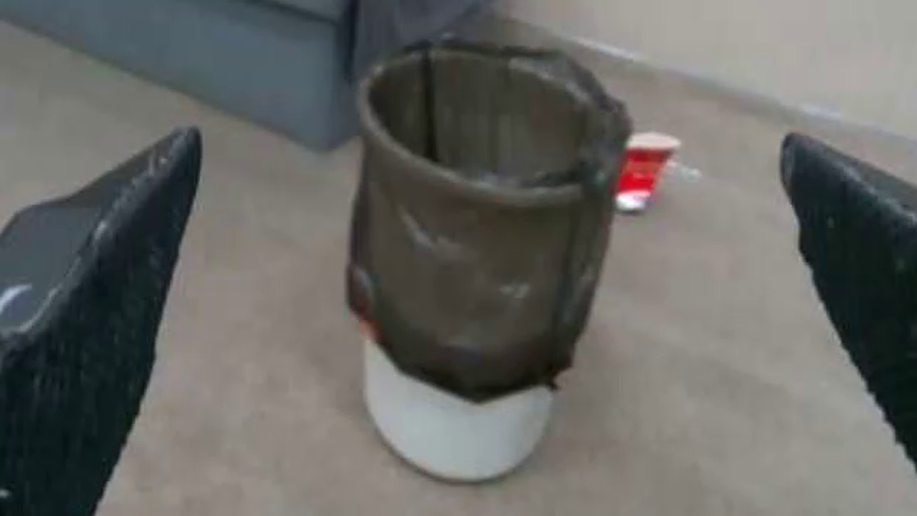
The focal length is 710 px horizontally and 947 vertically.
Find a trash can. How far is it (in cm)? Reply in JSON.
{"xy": [475, 248], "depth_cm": 53.7}
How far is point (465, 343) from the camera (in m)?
0.573
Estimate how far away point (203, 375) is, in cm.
69.7
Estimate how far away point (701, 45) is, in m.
1.548
